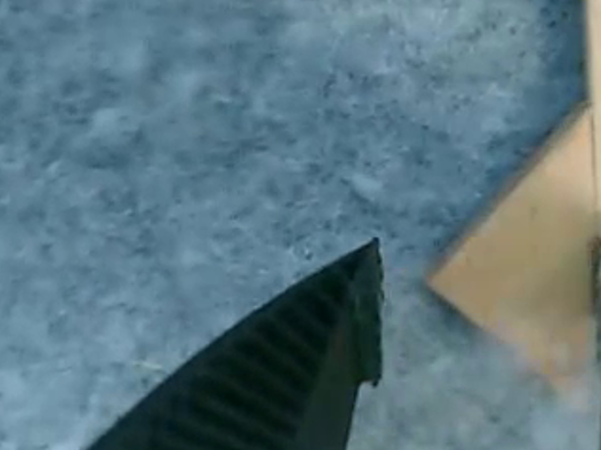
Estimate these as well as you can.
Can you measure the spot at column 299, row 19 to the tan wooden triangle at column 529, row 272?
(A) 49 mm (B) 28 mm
A
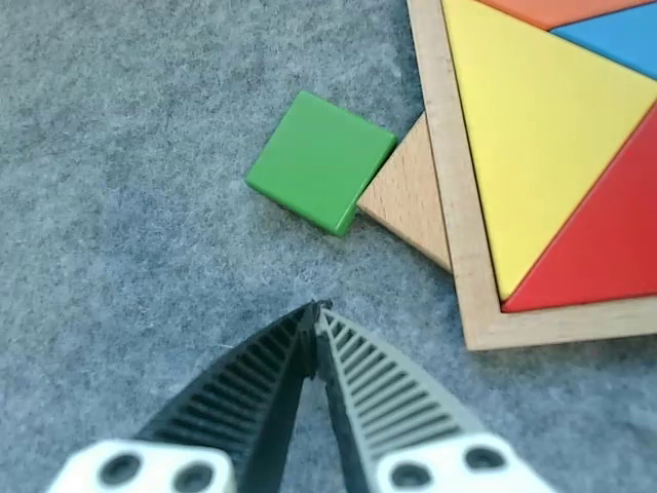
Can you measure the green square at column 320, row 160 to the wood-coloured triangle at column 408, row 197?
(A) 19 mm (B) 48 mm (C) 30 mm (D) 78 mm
C
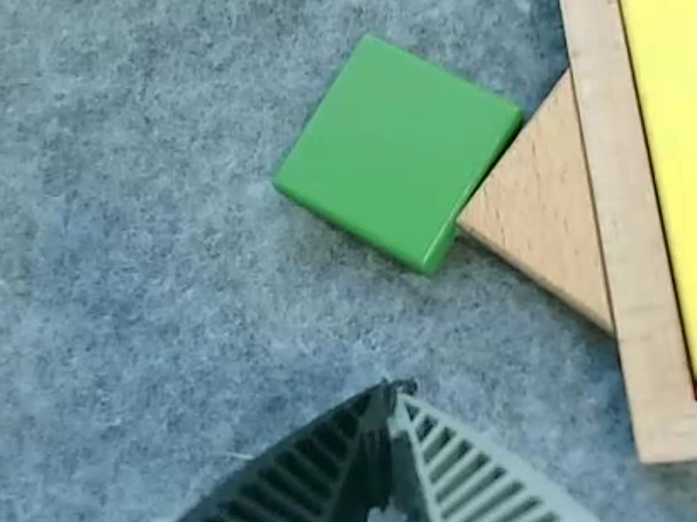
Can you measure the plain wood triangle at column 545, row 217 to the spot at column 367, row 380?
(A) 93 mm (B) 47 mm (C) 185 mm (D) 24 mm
B
